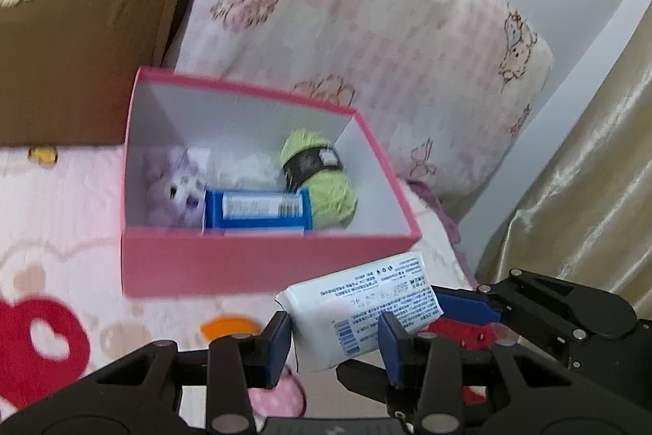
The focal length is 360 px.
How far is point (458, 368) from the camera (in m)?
0.080
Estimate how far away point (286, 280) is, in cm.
34.4
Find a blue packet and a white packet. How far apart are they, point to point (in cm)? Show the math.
Blue packet: at (229, 208), depth ~ 34.7 cm
White packet: at (335, 309), depth ~ 15.2 cm
Offset in the image plane ~ 12.0 cm
Depth offset = 34.7 - 15.2 = 19.5 cm
Distance = sqrt(offset in the image plane**2 + depth offset**2) = sqrt(12.0**2 + 19.5**2) = 22.9 cm
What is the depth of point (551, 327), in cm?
14.7
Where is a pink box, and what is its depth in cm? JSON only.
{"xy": [174, 108], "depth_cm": 35.1}
